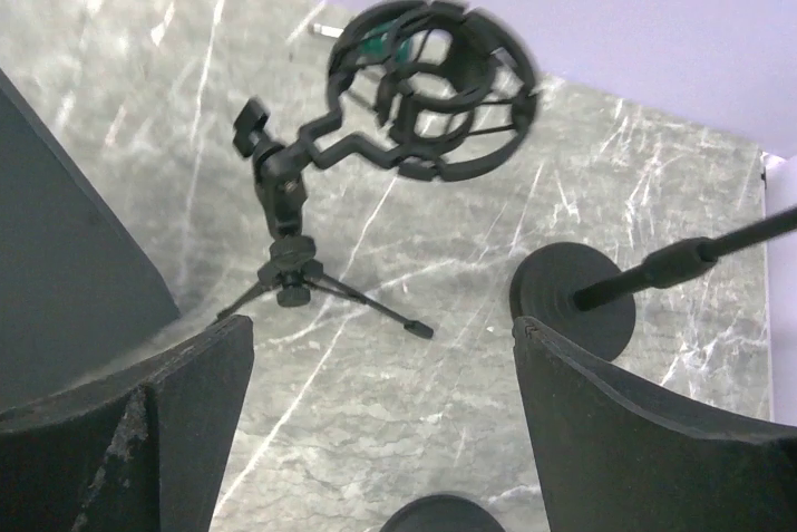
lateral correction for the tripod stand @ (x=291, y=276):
left
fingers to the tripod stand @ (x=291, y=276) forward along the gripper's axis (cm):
11
